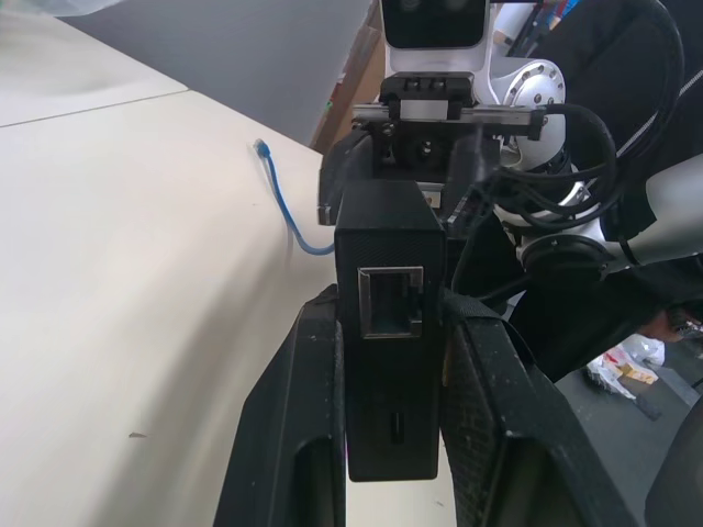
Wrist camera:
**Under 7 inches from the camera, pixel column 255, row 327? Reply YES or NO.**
NO.

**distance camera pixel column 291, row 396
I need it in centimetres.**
Around 6.3 centimetres.

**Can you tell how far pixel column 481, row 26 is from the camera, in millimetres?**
Around 165 millimetres.

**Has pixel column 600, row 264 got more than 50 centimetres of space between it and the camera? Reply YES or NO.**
NO.

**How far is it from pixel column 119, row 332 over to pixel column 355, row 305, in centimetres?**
Around 20.6 centimetres.

